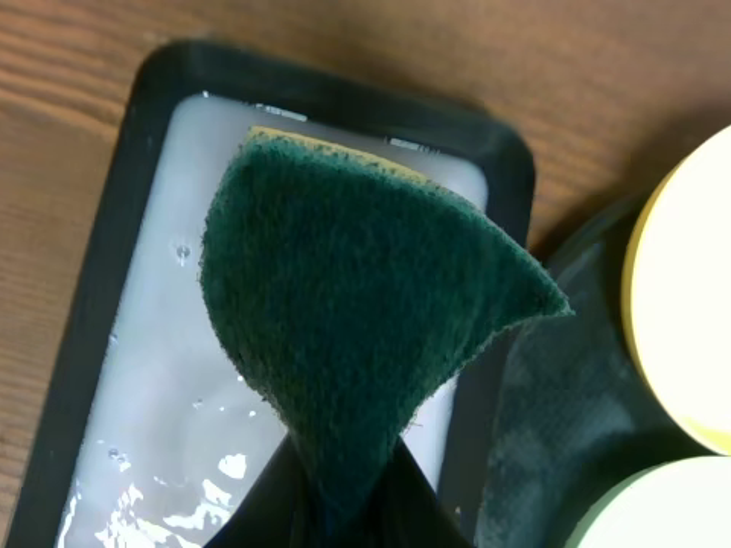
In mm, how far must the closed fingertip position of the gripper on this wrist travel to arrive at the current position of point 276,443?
157

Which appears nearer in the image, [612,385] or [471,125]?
[471,125]

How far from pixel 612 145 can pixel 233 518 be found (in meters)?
0.305

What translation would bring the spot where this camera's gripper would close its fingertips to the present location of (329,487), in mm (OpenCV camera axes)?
(0, -3, -23)

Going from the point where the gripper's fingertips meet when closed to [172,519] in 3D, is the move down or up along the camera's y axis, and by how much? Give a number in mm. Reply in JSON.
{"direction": "down", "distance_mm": 82}

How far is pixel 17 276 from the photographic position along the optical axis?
0.228 meters

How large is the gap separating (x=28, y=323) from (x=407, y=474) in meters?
0.228

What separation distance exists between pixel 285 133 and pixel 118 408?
0.511 feet

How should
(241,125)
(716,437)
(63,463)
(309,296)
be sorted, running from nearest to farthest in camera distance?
(309,296) → (63,463) → (241,125) → (716,437)

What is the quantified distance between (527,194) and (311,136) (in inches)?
4.39

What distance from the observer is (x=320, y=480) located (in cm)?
7.2

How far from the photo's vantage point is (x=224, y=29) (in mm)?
261

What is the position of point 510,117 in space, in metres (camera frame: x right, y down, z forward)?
(0.082, -0.089, 0.286)

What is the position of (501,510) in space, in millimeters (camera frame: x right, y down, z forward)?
(69, 121, 255)

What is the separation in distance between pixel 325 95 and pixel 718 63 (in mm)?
255

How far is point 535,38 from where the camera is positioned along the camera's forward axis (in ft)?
0.965

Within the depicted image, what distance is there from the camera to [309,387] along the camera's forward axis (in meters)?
0.071

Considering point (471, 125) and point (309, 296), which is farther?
point (471, 125)

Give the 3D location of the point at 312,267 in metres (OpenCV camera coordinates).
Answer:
(-0.007, -0.001, 0.069)

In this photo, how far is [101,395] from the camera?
225mm

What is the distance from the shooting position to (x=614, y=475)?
0.884 feet

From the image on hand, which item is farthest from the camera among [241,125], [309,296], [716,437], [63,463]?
[716,437]

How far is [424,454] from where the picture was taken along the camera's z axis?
25.0 cm

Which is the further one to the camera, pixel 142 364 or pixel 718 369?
pixel 718 369

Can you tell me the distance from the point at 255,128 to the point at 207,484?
0.579ft

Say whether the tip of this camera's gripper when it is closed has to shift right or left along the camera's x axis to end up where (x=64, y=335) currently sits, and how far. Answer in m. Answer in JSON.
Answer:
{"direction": "left", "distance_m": 0.116}

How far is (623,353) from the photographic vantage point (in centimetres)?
27.8
